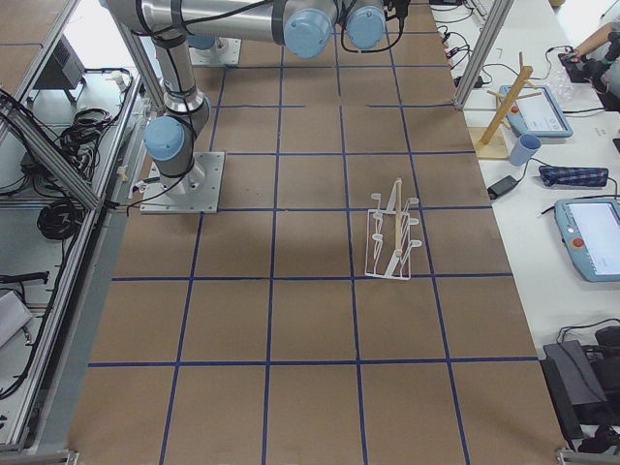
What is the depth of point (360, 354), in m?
0.955
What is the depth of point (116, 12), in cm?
69.2
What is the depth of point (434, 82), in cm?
148.7
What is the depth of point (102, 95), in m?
2.420
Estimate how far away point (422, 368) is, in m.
0.935
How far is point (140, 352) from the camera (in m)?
0.959
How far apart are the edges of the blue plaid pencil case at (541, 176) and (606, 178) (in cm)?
22.6
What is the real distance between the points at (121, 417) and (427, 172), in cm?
116.0
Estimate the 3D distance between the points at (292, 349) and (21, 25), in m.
1.906
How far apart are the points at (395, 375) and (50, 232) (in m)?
1.876
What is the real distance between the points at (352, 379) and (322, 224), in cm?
46.9
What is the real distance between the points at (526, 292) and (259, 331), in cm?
83.2
